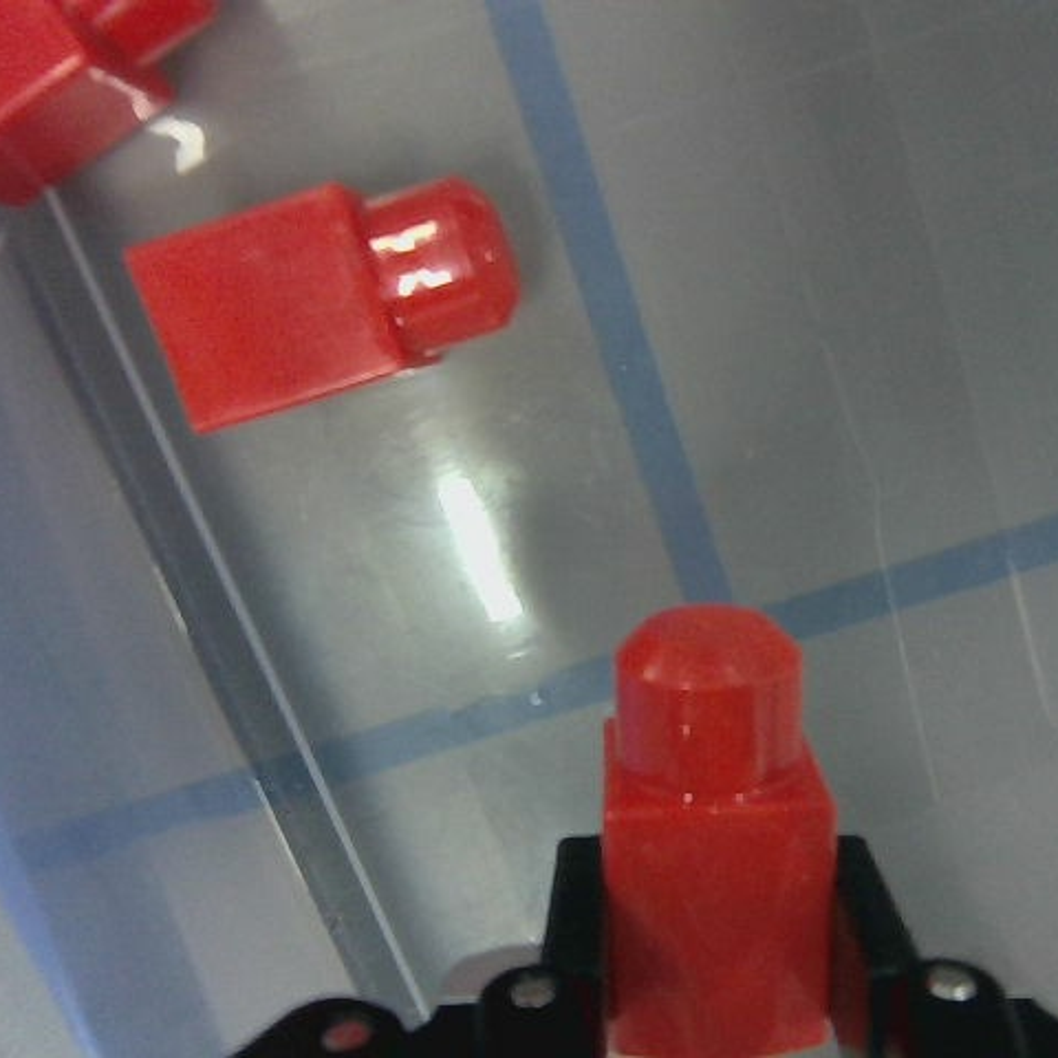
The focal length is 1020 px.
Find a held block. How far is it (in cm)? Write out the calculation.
Location: (719, 882)
Edges: (605, 832), (834, 832)
Apparent span = 834 − 605 = 229 px
Real span ≈ 3.0 cm
Depth = focal length × real span / apparent span = 1020 × 3.0 / 229 = 13.4 cm
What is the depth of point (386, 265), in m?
0.162
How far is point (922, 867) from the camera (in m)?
0.222
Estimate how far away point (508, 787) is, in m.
0.217
